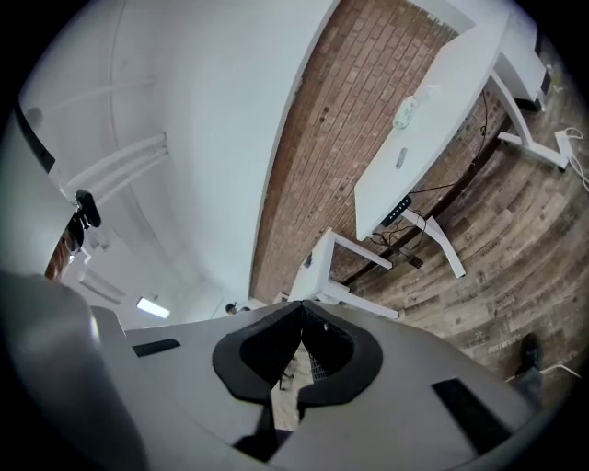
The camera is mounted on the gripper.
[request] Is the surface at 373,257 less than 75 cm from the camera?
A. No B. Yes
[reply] A
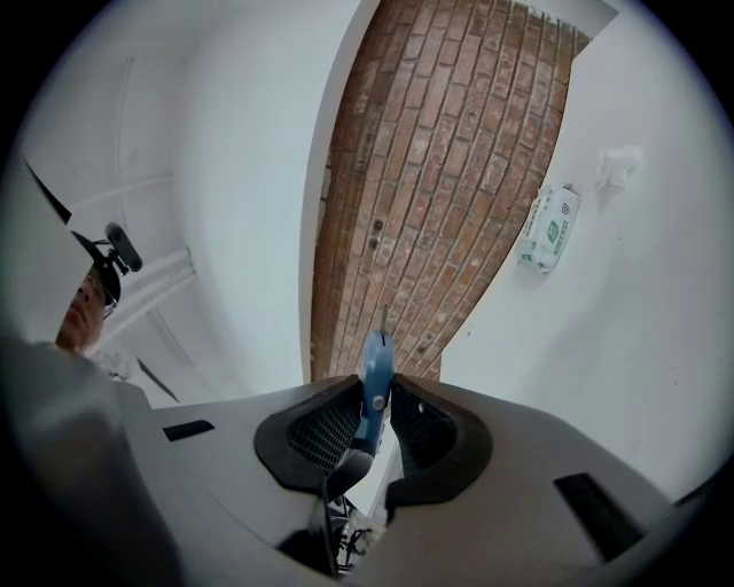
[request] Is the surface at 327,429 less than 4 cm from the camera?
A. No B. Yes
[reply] A
